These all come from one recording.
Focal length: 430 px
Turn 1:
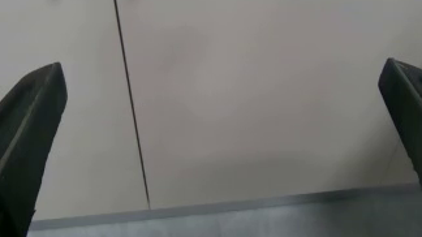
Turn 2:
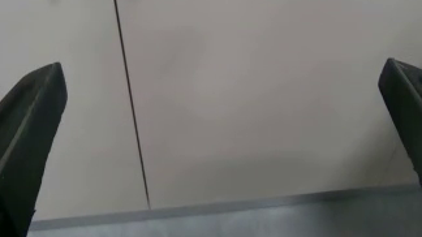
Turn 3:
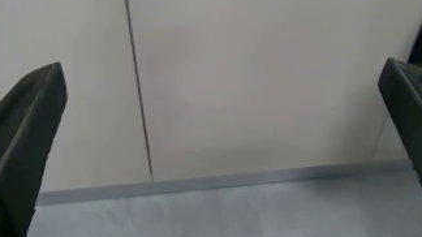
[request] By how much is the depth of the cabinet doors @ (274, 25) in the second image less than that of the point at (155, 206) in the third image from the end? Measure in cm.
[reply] 22.3 centimetres.
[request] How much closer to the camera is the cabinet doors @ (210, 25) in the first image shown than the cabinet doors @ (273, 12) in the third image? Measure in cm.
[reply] 7.2 centimetres.
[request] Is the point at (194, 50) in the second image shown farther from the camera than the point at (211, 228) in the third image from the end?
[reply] No.
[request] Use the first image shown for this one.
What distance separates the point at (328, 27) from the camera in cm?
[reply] 50.0 centimetres.
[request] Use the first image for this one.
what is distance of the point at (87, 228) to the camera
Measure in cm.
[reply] 81.4 centimetres.
